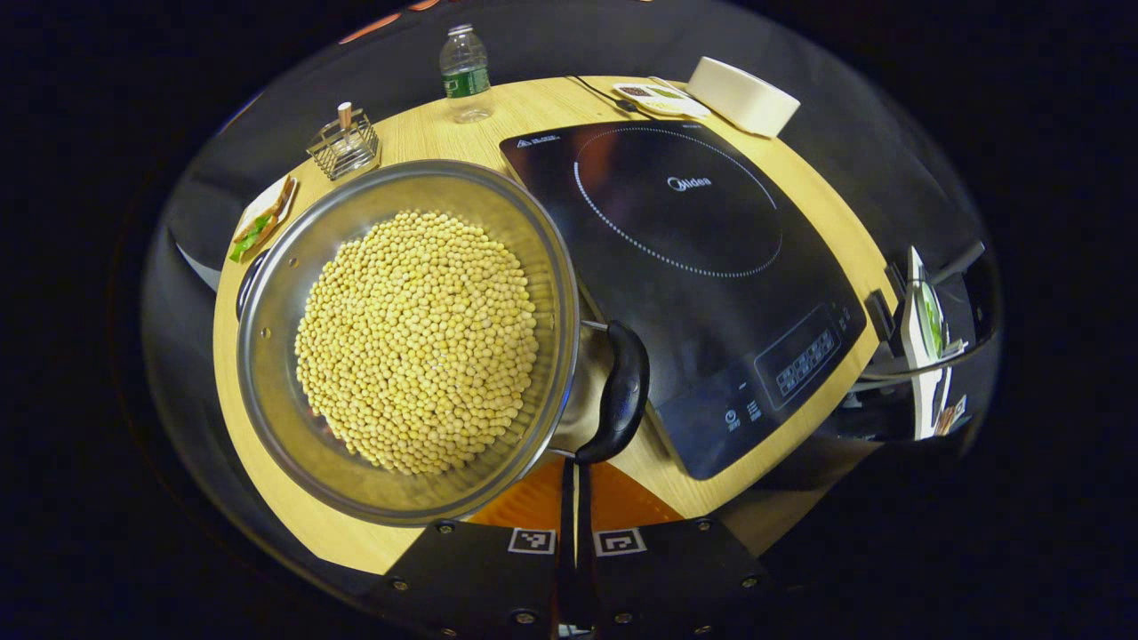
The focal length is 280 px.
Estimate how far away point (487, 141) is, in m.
0.278
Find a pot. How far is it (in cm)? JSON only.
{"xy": [480, 207], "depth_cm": 19.4}
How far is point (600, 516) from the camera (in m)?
0.077
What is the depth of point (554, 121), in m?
0.294
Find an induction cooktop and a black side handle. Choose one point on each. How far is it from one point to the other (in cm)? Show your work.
Induction cooktop: pixel (705, 263), depth ≈ 17.1 cm
Black side handle: pixel (626, 385), depth ≈ 12.8 cm
Offset across the image ≈ 10.2 cm
Depth offset = 17.1 - 12.8 = 4.3 cm
Total distance = √(offset across the image² + depth offset²) = √(10.2² + 4.3²) = 11.1 cm
